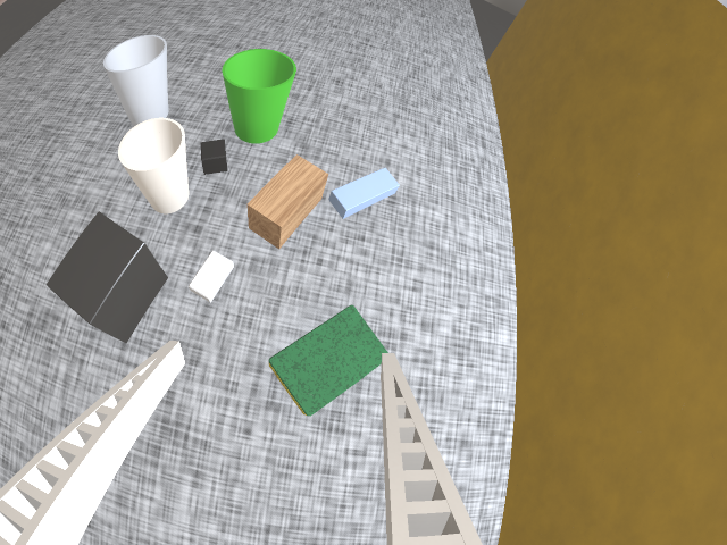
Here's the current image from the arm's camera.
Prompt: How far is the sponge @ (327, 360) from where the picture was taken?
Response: 303 millimeters

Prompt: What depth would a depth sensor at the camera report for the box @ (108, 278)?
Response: 228 millimeters

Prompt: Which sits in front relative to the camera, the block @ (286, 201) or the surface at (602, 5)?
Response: The block @ (286, 201)

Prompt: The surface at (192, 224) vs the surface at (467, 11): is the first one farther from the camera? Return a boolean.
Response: False

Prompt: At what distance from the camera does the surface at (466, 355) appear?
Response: 380 millimeters

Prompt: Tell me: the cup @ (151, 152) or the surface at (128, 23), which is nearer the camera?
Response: The cup @ (151, 152)

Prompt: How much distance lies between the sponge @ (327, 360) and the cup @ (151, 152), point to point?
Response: 288 millimeters

